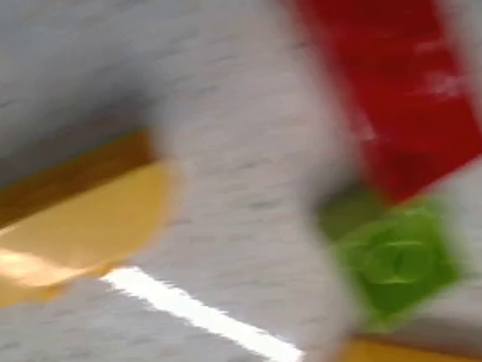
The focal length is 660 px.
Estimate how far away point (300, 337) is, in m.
0.209
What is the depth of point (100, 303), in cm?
19.5
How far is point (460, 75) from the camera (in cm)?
16.0
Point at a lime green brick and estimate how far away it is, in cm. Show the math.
Location: (394, 252)
Opposite edges: (368, 191), (423, 302)
Apparent size = sqrt((423 - 368)^2 + (302 - 191)^2) = 124 px
Actual size ≈ 3.5 cm
Distance from the camera = focal length * actual size / apparent size = 660 * 3.5 / 124 = 18.6 cm
